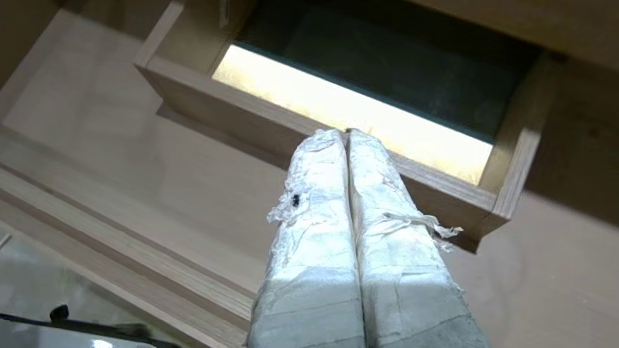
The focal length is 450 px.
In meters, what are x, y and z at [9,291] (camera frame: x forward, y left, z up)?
(0.757, 0.506, -0.199)

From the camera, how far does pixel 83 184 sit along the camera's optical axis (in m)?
0.555

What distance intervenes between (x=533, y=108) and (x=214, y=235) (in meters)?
0.358

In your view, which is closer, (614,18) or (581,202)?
(614,18)

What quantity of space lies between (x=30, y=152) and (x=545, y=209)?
2.060 ft

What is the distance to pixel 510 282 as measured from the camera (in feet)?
1.600

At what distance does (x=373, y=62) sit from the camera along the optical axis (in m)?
0.611

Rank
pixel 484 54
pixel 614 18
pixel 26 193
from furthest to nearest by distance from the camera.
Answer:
1. pixel 484 54
2. pixel 26 193
3. pixel 614 18

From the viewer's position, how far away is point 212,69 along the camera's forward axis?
592 mm

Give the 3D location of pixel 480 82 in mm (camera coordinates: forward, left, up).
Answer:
(588, -219, 118)

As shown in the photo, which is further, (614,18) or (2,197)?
(2,197)

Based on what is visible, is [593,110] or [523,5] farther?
[593,110]

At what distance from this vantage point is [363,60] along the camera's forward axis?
0.613 metres

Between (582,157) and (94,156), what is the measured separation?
0.584m

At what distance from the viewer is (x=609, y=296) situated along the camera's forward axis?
1.569 feet

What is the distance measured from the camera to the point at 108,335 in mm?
518

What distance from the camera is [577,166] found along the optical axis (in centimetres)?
52.2

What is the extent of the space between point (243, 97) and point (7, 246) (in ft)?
1.992

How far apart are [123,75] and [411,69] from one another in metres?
0.379

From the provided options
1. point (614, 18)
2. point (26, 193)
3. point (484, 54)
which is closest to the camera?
point (614, 18)

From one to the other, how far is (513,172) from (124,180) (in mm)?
432

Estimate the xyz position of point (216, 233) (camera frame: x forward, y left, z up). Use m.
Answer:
(0.523, 0.108, -0.069)

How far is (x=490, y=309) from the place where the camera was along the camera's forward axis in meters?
0.480
